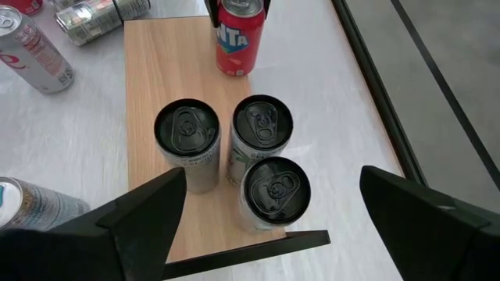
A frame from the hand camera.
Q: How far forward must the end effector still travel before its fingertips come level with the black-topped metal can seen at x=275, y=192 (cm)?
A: 7.9cm
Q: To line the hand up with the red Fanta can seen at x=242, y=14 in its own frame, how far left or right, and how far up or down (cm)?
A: left: 2.0cm, up: 9.2cm
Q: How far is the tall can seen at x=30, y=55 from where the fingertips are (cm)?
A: 41.3cm
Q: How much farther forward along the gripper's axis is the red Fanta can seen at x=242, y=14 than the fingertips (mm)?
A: 251mm
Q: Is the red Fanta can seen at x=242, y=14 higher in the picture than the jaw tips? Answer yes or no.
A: yes
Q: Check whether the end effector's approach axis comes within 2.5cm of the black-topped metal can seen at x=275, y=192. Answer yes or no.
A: no
